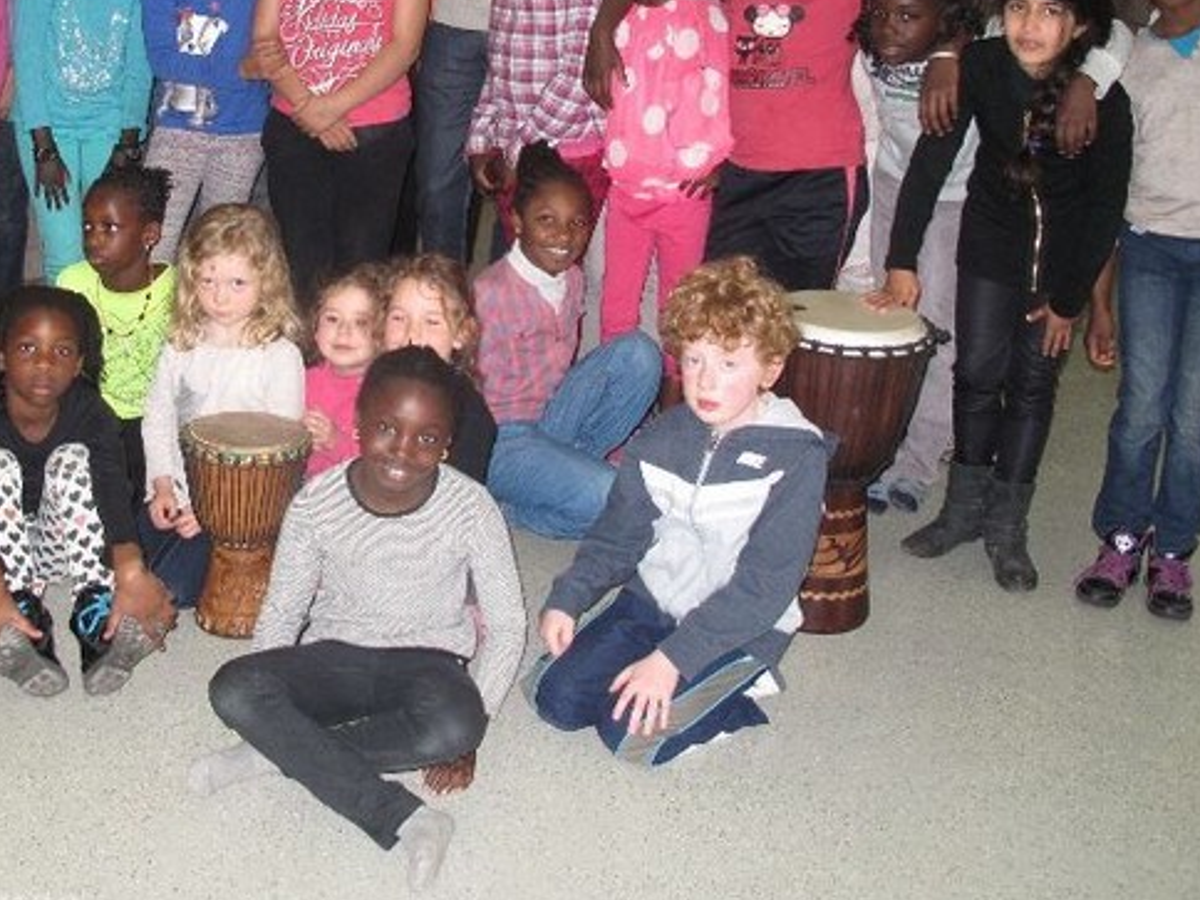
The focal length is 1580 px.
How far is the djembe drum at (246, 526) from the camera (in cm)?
274.6
